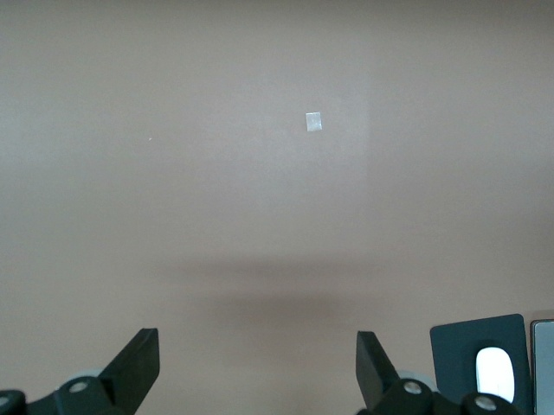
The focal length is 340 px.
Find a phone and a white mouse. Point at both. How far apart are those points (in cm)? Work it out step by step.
Phone: pixel (541, 328), depth: about 56.8 cm
White mouse: pixel (493, 363), depth: about 56.9 cm
Offset in the image plane: about 10.1 cm
Depth offset = 56.9 - 56.8 = 0.1 cm
Total distance = sqrt(offset in the image plane^2 + depth offset^2) = sqrt(10.1^2 + 0.1^2) = 10.1 cm
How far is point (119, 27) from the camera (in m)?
0.551
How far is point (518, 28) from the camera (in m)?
0.535
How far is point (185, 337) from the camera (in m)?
0.595
